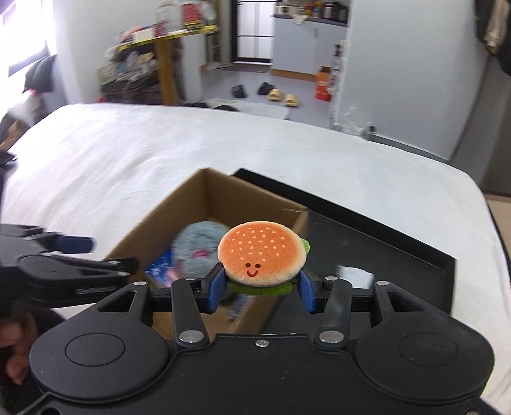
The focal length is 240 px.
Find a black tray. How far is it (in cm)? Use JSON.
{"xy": [341, 237], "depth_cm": 35.8}
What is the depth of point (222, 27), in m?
2.444
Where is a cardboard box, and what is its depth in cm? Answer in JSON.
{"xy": [211, 195], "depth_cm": 33.4}
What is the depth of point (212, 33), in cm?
237.7
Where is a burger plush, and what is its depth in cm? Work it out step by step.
Position in the image: (261, 255)
Edge pixels: (217, 252), (304, 263)
Size in pixels = √((304 - 217)² + (263 - 252)²) = 88 px
Real size ≈ 4.6 cm
Distance from the camera = focal length × real size / size in pixels = 240 × 4.6 / 88 = 12.5 cm
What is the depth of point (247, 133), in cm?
58.8
